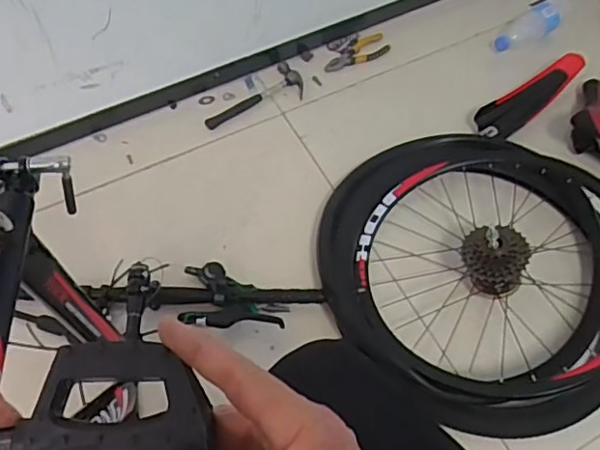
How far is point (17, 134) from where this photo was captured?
3.534 ft

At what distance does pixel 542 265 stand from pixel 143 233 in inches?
29.44

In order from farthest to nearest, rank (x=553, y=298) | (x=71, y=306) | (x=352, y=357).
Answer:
(x=553, y=298)
(x=71, y=306)
(x=352, y=357)

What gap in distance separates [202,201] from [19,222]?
630 mm

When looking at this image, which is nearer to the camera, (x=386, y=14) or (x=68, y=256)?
(x=68, y=256)

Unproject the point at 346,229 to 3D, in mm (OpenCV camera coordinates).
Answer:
(82, 8, 1073)

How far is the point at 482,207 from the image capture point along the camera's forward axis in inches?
43.51

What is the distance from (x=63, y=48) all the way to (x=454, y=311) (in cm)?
78.9

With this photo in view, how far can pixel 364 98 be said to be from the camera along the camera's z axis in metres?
1.248

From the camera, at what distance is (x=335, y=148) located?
3.883 ft

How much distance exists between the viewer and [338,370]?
51.0 cm

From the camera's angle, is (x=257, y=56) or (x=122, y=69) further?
(x=257, y=56)

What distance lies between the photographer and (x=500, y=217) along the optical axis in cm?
106.9

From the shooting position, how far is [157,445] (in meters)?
0.282

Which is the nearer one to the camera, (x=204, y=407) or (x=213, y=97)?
(x=204, y=407)

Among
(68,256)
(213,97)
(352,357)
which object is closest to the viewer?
(352,357)

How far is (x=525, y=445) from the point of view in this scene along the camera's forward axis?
956 mm

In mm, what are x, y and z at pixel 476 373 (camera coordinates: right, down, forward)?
(269, 226, 931)

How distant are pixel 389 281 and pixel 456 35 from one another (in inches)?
23.45

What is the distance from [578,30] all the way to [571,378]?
2.680 feet

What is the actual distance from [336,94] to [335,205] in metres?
0.281

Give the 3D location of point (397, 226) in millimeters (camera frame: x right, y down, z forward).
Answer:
(176, 3, 1096)

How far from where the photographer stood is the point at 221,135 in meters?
1.185
